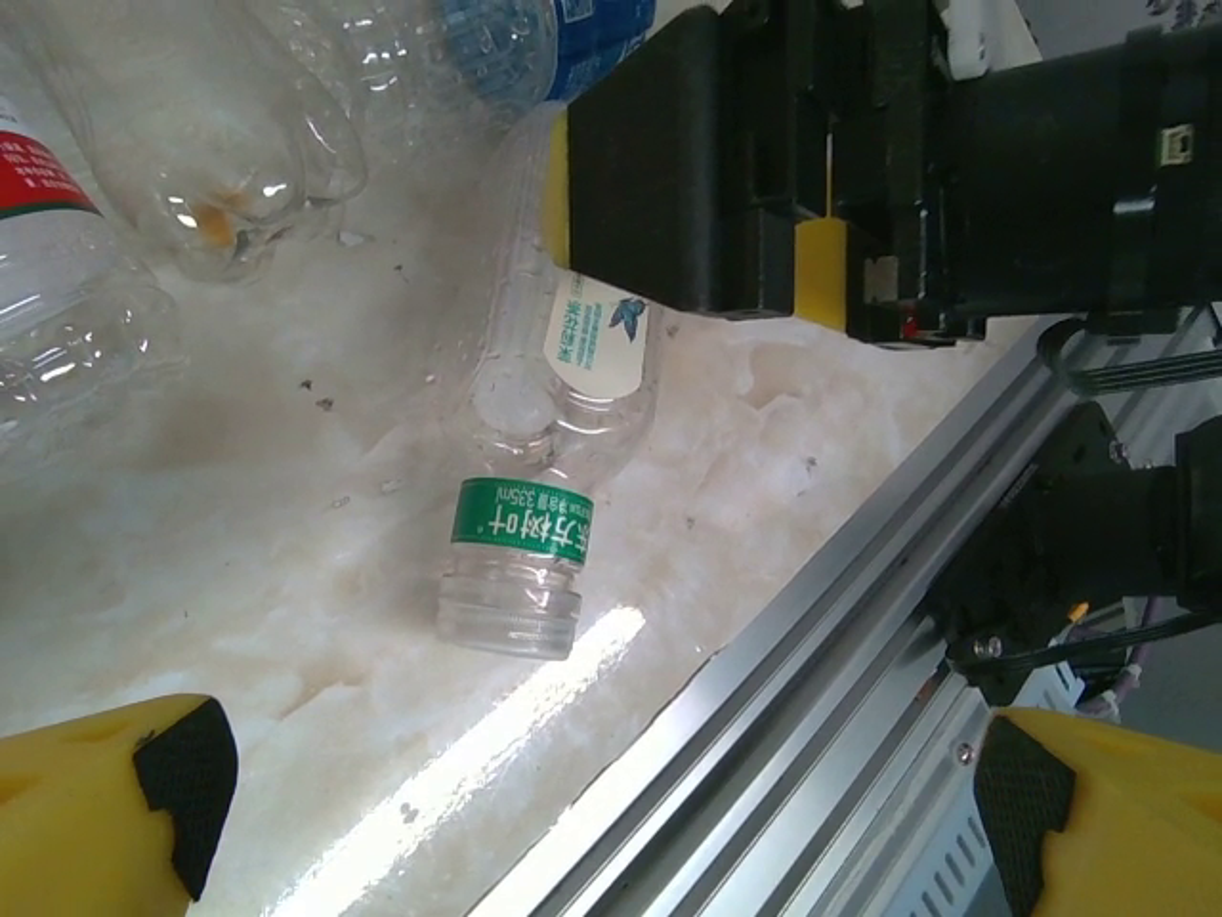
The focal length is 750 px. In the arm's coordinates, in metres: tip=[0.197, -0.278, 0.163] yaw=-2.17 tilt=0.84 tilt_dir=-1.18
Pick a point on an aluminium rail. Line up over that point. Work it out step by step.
Aluminium rail: at (841, 652)
Going straight down, the gripper lands at: (335, 675)
Error right in the image ≈ 0.210 m
Error up in the image ≈ 0.006 m
Image right, in the arm's axes = (cos(yaw), sin(yaw)) = (cos(-2.17), sin(-2.17)) = (-0.564, -0.826)
Image up, in the arm's axes = (-sin(yaw), cos(yaw)) = (0.826, -0.564)
Move = error right × image right + error up × image up = 0.210 × (-0.564, -0.826) + 0.006 × (0.826, -0.564) = (-0.113, -0.177) m
Goal = tip + move = (0.197, -0.278) + (-0.113, -0.177) = (0.084, -0.455) m
Length of the move = √((-0.113)² + (-0.177)²) = 0.210 m
Lined up to begin with (within 0.02 m)? 0.210 ≥ 0.02, so no
